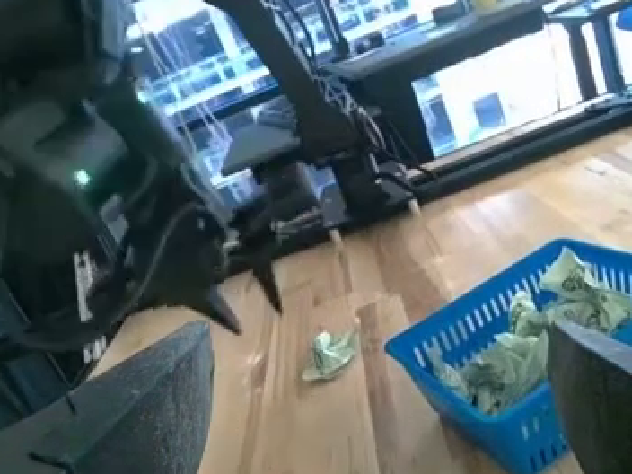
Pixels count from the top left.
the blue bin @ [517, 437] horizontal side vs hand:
right
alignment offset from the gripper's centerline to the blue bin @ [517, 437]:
3 inches right and 5 inches down
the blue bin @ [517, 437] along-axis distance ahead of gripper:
6 inches
